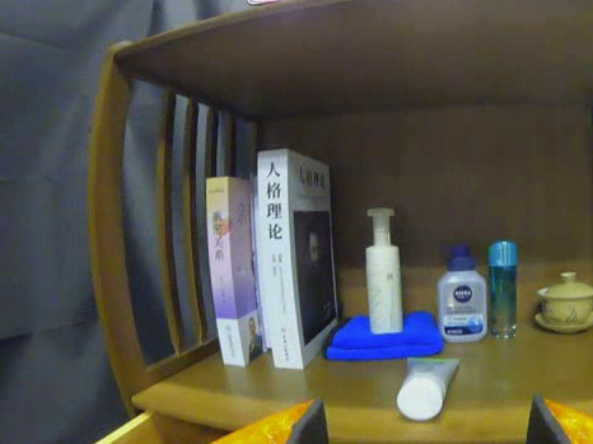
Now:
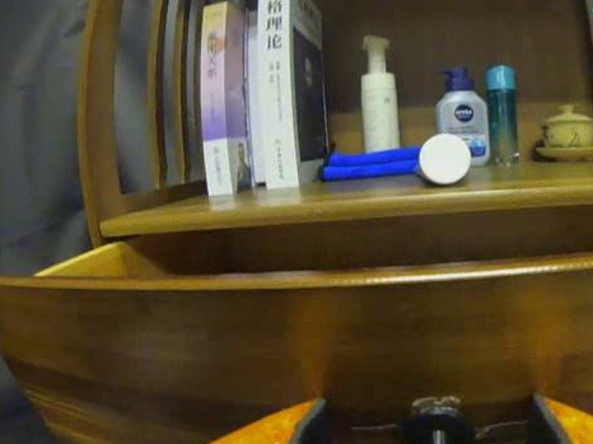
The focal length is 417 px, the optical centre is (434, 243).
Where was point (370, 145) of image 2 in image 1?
[373, 321]
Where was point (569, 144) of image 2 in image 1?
[566, 319]
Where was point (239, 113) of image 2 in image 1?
[249, 289]
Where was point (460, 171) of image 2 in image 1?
[432, 409]
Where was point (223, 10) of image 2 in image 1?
[224, 186]
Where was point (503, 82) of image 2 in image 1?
[505, 258]
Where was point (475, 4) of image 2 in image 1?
[486, 152]
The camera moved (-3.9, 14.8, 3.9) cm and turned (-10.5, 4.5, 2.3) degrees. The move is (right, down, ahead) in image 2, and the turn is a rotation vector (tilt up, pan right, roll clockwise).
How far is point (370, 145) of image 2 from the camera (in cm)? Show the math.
In image 1: (373, 321)
Lens distortion: too large to triangulate
Estimated depth ≈ 48.5 cm
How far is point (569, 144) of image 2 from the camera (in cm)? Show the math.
In image 1: (566, 319)
Lens distortion: too large to triangulate
Estimated depth ≈ 49.5 cm
